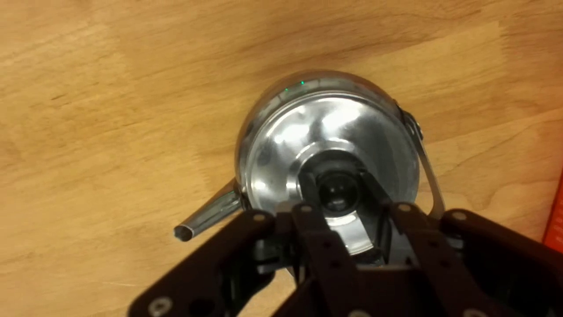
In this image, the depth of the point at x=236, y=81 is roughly 241 millimetres.
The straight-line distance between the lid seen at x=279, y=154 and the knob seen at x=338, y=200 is 39 millimetres.
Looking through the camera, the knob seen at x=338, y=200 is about 158 millimetres away.
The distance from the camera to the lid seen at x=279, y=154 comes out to 171 millimetres.
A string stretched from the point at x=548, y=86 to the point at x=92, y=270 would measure 408 millimetres.
